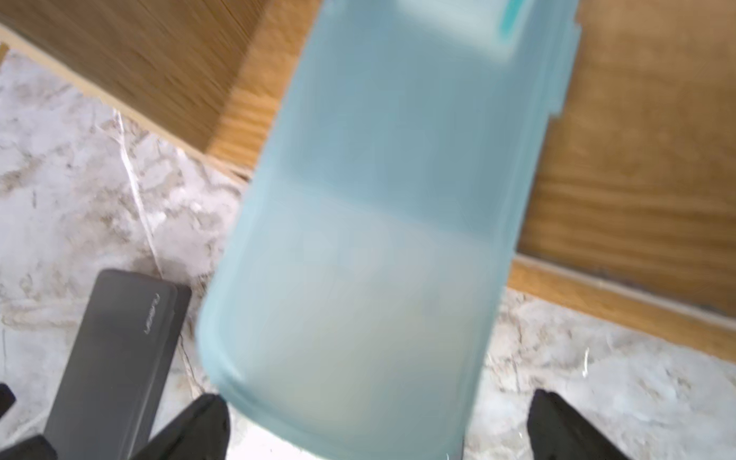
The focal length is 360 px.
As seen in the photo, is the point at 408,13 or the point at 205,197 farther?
the point at 205,197

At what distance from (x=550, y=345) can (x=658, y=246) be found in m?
0.176

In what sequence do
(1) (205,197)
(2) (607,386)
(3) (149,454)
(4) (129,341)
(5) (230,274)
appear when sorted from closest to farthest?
(3) (149,454) < (5) (230,274) < (2) (607,386) < (4) (129,341) < (1) (205,197)

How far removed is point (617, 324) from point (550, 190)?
0.582 ft

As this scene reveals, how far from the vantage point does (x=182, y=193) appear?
0.326 metres

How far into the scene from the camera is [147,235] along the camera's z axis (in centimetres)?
32.4

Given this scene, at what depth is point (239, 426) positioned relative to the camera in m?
0.279

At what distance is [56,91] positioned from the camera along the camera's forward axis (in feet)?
1.217

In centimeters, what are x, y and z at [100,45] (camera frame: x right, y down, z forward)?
(-6.3, -4.1, 8.5)

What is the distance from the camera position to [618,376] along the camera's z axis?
24.1cm

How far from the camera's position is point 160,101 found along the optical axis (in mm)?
104

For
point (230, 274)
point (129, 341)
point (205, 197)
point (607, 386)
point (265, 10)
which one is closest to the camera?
point (230, 274)

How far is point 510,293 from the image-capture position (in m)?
0.262

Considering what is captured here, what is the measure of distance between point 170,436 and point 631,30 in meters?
0.165

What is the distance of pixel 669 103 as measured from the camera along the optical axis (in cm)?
10.3

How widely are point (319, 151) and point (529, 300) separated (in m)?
0.217

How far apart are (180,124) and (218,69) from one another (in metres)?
0.022

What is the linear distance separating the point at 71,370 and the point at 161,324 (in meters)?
0.076

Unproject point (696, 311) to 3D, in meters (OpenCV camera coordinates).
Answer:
(0.090, 0.021, 0.096)

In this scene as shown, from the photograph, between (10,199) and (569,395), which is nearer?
(569,395)

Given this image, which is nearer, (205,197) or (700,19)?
(700,19)

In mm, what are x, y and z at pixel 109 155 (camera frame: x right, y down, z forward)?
(-245, -67, 346)

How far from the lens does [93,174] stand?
1.133 ft
